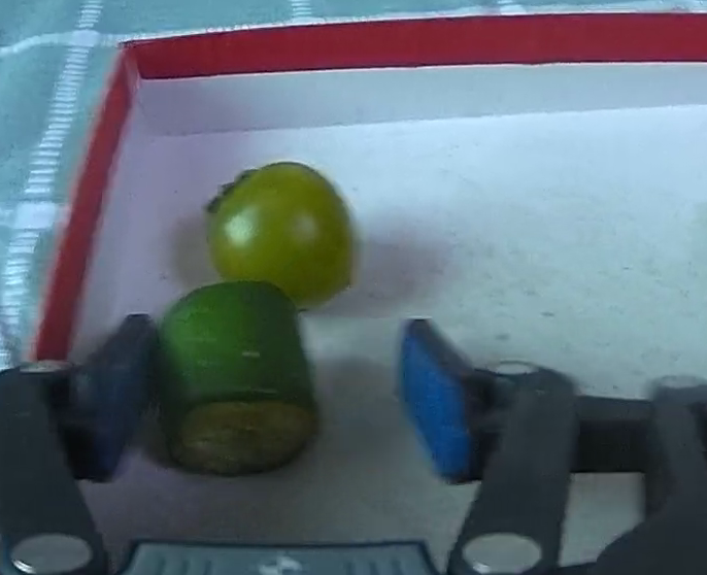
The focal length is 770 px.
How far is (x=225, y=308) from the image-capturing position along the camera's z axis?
14.9 cm

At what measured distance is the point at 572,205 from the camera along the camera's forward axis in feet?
0.712

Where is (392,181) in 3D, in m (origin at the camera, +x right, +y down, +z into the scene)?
(0.011, -0.031, 0.223)

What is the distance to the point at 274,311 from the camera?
0.152 m

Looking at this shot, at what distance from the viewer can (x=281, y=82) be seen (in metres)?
0.232

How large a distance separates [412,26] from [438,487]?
0.141m

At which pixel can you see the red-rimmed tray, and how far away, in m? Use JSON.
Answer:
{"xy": [507, 34], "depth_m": 0.232}

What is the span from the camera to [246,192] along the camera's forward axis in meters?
0.175

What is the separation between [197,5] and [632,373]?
231 mm

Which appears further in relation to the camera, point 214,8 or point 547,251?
point 214,8

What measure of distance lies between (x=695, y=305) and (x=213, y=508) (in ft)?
0.429

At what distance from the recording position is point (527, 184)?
0.222 metres

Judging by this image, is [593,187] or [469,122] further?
[469,122]

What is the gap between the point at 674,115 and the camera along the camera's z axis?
247 mm

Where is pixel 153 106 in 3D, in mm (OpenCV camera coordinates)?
(-63, -56, 229)

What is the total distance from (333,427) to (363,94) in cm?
11.5

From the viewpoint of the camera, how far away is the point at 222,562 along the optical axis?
2.57 inches

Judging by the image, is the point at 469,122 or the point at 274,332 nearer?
the point at 274,332
